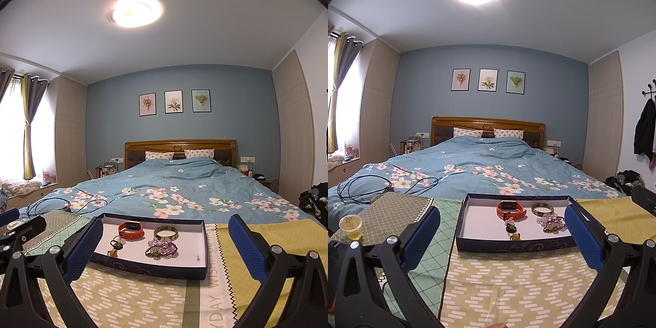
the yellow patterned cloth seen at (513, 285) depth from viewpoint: 0.5 feet
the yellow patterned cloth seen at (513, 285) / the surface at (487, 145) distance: 6.1 feet
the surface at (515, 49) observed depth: 7.0 feet
